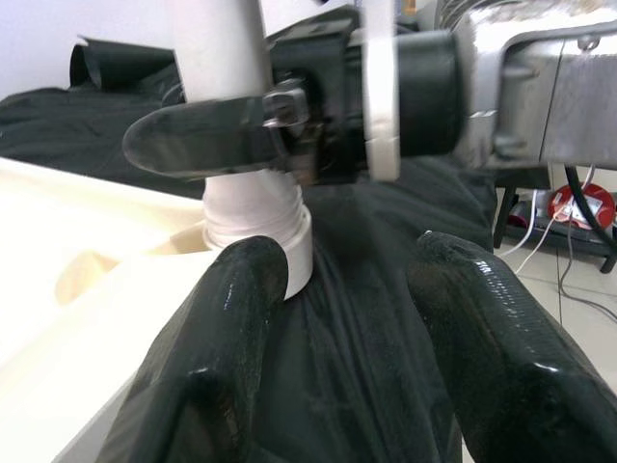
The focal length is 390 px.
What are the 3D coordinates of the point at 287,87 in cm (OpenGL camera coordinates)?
(-0.8, 4.5, -12.3)

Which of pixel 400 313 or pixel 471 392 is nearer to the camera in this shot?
pixel 471 392

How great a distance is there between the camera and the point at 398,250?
0.22 meters

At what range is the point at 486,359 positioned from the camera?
62mm

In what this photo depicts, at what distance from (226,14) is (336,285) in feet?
0.42

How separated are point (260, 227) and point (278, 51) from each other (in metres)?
0.07

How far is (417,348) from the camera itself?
0.543ft

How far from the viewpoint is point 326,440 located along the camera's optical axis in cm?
13.6

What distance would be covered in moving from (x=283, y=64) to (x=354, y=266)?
113 mm

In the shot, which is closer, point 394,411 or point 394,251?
point 394,411

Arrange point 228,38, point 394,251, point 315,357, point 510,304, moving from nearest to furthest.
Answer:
point 510,304
point 228,38
point 315,357
point 394,251

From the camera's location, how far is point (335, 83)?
0.416 feet

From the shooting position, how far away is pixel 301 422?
0.14 m

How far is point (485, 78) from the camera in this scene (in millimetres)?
119

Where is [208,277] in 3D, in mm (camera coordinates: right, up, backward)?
(-20, -9, -74)

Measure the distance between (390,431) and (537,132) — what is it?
113 millimetres

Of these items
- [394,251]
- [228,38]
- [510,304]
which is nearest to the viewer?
[510,304]

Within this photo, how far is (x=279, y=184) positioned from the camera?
0.514 feet

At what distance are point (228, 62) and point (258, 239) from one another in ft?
0.20

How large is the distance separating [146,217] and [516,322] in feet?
0.60

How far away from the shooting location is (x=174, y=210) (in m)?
0.19

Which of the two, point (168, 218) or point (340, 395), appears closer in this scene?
point (340, 395)

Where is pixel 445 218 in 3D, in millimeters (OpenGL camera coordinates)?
(83, 7, -245)
